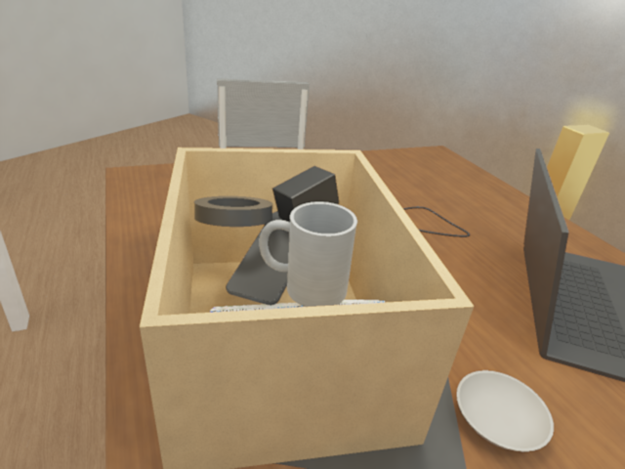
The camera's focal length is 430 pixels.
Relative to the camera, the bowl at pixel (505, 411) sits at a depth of 57.4 centimetres.
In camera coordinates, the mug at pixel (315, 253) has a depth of 45.9 centimetres.
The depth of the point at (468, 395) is 58.4 centimetres.
